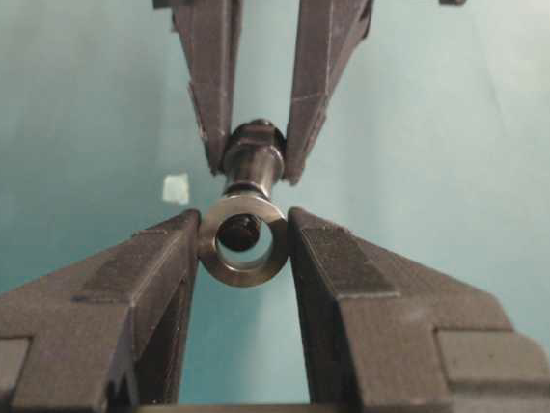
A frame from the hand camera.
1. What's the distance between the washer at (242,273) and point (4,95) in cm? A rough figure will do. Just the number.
18
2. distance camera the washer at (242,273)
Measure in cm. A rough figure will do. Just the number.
16
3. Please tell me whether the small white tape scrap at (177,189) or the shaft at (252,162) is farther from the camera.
small white tape scrap
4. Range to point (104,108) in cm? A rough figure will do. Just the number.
29
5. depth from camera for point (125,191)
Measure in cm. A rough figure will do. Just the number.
26
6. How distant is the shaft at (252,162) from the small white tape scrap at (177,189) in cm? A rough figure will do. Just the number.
12
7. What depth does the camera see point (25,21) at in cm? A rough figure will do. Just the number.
31
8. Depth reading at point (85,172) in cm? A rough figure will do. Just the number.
27
